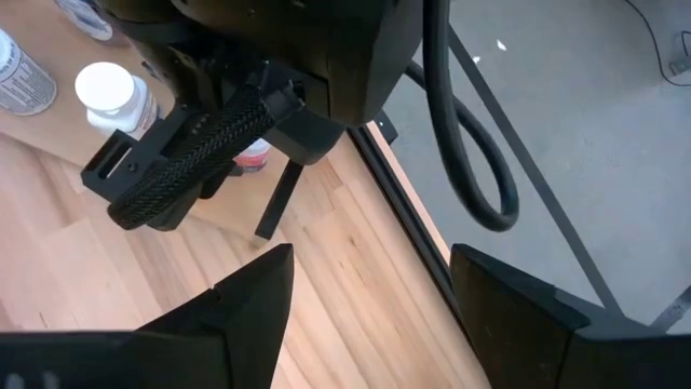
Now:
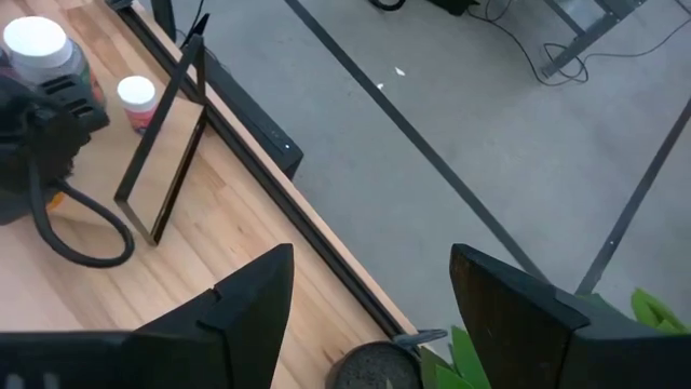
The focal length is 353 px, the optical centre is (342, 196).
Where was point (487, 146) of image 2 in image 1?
[583, 146]
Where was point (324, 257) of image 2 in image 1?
[442, 291]
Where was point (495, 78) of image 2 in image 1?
[609, 67]
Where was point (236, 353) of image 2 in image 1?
on the gripper
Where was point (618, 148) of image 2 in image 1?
out of view
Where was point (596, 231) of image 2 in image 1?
[689, 264]
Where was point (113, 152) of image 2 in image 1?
hidden
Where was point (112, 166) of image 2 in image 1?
hidden
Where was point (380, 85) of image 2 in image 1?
[476, 59]
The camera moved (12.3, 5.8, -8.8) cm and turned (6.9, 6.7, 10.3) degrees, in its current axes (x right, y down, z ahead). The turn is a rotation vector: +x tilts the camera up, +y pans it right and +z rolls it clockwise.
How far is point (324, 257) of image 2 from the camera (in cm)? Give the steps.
Same point in image 1: (442, 291)
Lens distortion: small
With the camera's turn undone = (442, 291) rotated by (-6.9, -6.7, -10.3) degrees = (421, 318)
Disparity in x = 421 - 324 = 97 px
Pixels from centre = 421 - 342 = 79 px
Depth = (focal length × move right - pixels from centre × move ahead) / disparity = (353 × 12.3 - 79 × (-8.8)) / 97 = (4341.9 - (-695.2)) / 97 = 5037.1 / 97 = 51.9 cm
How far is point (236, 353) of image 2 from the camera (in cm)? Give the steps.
Same point in image 1: it moves with the camera, so can't triangulate
Depth by eye ≈ 6.2 cm
